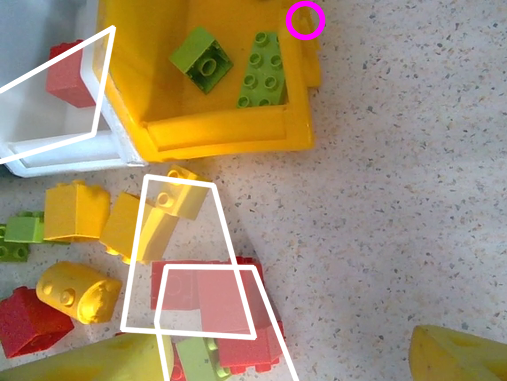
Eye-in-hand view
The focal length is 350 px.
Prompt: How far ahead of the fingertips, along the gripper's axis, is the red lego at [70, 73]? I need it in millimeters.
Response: The red lego at [70, 73]: 219 mm.

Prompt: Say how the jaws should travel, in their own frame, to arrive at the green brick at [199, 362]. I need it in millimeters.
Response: Roughly 52 mm to the left, 96 mm down and 76 mm forward.

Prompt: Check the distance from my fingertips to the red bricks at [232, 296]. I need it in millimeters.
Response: Around 116 mm, I'd say.

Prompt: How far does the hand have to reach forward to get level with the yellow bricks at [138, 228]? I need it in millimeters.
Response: 134 mm in the pointing direction.

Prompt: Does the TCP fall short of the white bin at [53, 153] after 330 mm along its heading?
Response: No

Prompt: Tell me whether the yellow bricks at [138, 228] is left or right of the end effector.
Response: Left, as far as I can tell.

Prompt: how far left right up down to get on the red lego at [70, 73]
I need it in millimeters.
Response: Translate 169 mm to the left and 53 mm up.

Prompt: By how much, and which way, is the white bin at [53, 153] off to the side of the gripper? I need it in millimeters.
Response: 173 mm to the left or so.

